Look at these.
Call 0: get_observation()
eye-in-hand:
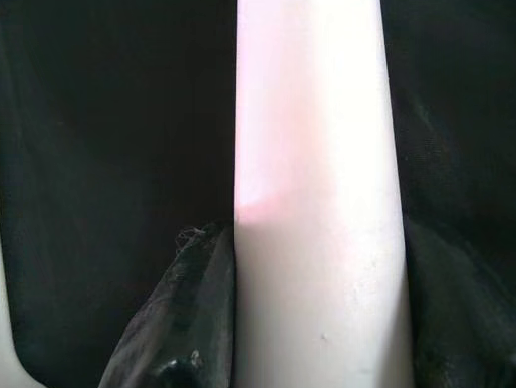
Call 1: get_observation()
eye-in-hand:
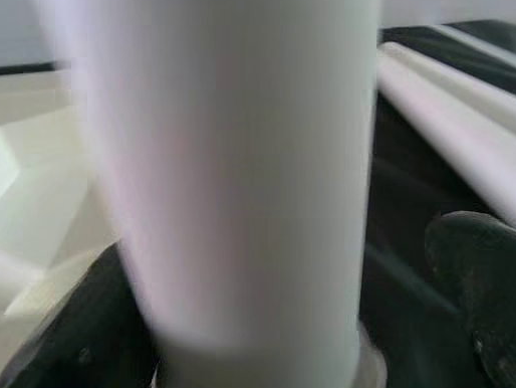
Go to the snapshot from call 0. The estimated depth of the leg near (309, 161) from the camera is 78 mm.
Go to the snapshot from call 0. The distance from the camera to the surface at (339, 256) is 73 mm.
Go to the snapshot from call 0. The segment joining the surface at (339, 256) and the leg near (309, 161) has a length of 19 mm.
